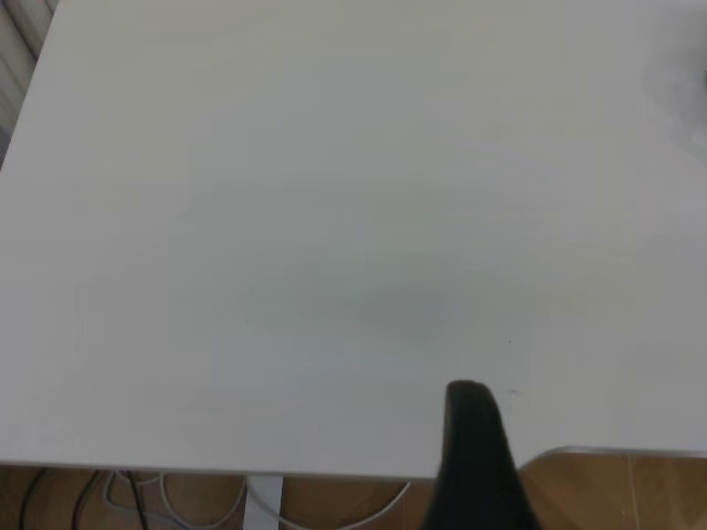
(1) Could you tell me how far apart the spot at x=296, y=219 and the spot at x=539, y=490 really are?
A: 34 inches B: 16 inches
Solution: A
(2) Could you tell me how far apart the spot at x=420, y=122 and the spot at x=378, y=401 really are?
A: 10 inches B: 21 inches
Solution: A
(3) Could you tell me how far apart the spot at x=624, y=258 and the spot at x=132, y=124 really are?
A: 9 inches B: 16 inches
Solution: B
